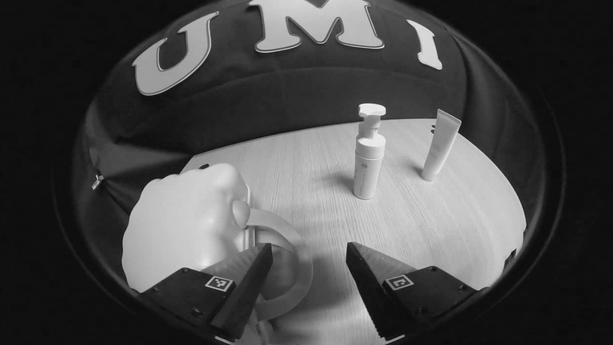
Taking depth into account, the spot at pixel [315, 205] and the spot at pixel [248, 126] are 37.0 centimeters apart.
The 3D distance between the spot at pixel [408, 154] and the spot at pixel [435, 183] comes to 12.1 centimeters.
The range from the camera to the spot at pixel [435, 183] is 27.1 centimeters.
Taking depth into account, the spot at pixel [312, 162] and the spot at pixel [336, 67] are 32.2 centimeters apart.
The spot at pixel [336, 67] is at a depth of 35.2 centimeters.
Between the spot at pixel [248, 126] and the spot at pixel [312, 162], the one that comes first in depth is the spot at pixel [312, 162].
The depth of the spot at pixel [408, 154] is 35.8 centimeters.
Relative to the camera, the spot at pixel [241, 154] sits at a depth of 47.1 centimeters.
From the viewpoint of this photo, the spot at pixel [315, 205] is 29.5 centimeters away.
